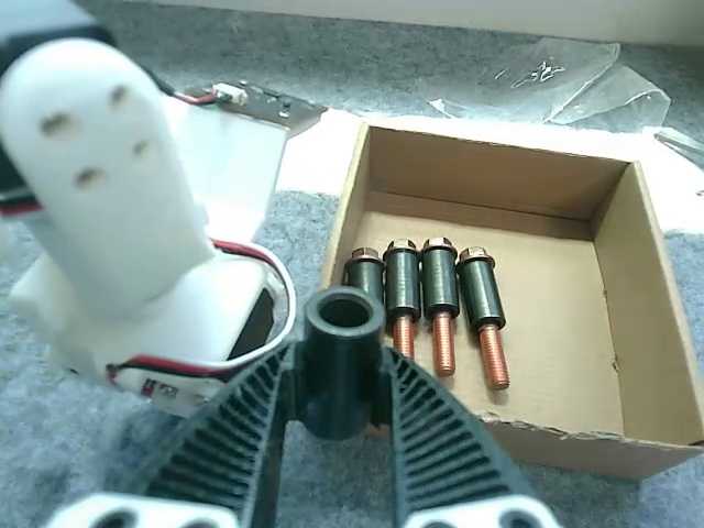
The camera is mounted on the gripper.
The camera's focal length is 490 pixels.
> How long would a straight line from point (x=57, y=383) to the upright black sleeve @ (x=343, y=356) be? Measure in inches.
My estimate is 7.2 inches.
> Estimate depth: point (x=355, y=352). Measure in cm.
Close to 10.6 centimeters.
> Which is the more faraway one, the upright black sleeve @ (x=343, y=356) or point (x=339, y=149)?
That's point (x=339, y=149).
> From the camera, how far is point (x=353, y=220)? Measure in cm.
Estimated at 26.0 centimeters.
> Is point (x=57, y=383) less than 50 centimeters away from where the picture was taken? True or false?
True
